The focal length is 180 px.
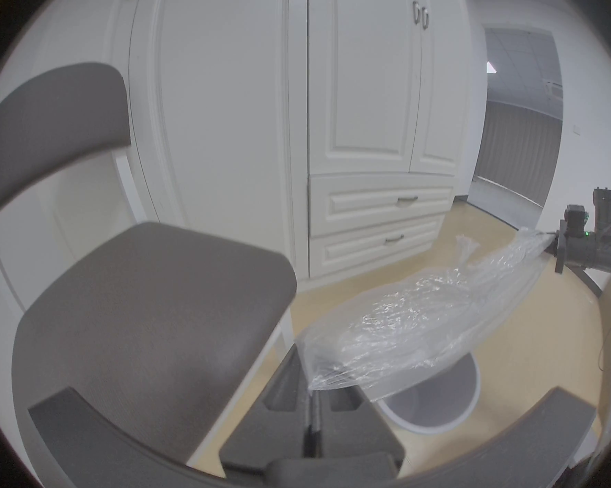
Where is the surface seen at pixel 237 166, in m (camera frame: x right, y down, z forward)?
(-0.161, -0.183, 0.387)

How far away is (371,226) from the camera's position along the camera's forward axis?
2.089ft

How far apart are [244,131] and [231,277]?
353 mm

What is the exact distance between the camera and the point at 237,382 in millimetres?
93

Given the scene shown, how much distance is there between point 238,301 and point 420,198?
77.0cm

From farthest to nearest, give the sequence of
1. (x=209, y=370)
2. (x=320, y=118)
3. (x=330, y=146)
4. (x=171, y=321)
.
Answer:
1. (x=330, y=146)
2. (x=320, y=118)
3. (x=171, y=321)
4. (x=209, y=370)

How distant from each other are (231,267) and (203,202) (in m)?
0.319

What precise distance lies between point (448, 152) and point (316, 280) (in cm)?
80.6

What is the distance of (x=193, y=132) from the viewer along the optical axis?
1.023 feet

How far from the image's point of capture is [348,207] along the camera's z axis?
0.544 meters

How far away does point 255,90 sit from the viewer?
1.020 feet

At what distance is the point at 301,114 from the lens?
0.372 meters

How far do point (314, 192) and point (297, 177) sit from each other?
0.062m

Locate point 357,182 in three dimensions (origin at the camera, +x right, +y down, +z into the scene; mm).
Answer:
(154, -185, 510)

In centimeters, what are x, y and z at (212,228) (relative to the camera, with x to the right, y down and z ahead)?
(-24.5, -4.2, 44.0)

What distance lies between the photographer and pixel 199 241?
20.7 centimetres

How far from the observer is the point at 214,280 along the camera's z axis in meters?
0.150

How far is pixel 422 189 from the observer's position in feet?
2.038

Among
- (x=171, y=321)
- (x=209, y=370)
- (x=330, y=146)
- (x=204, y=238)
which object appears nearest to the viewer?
(x=209, y=370)

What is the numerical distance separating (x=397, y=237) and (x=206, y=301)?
77.6 cm

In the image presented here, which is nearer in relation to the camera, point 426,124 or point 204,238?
point 204,238

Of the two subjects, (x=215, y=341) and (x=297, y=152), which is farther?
(x=297, y=152)

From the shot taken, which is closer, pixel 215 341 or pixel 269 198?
pixel 215 341
